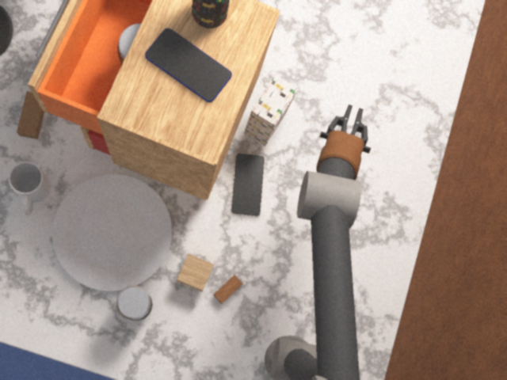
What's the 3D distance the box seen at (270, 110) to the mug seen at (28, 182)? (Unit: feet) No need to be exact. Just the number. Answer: 2
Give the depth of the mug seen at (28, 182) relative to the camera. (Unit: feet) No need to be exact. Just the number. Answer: 5
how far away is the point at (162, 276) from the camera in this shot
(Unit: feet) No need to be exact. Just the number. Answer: 5
